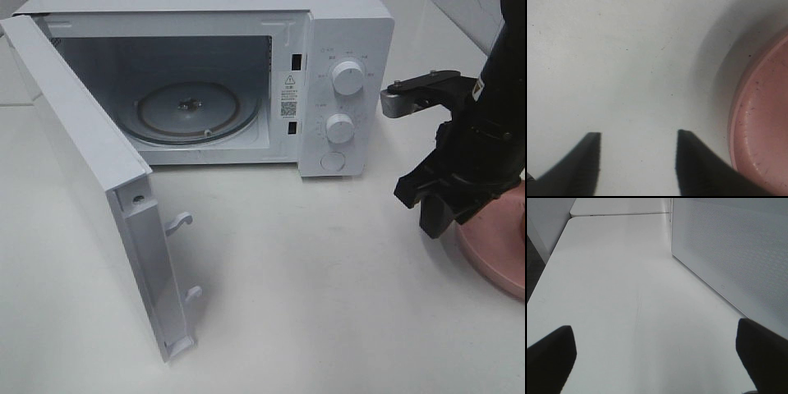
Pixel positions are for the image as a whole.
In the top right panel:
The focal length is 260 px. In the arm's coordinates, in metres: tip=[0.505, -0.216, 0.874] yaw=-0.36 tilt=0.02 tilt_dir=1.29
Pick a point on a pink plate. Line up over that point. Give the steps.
Pink plate: pixel (770, 125)
Where the gripper would land: (635, 72)
Error right in the picture ≈ 0.123 m
Error up in the picture ≈ -0.046 m
Picture right, in the arm's axes = (cos(yaw), sin(yaw)) = (cos(-0.36), sin(-0.36)) = (0.936, -0.352)
Picture up, in the arm's axes = (-sin(yaw), cos(yaw)) = (0.352, 0.936)
Move = error right × picture right + error up × picture up = 0.123 × (0.936, -0.352) + (-0.046) × (0.352, 0.936) = (0.099, -0.086) m
Goal = tip + move = (0.505, -0.216) + (0.099, -0.086) = (0.604, -0.302) m
Length of the move = √(0.099² + (-0.086)²) = 0.131 m
Lined up before moving (within 0.02 m)? 0.131 ≥ 0.02, so no
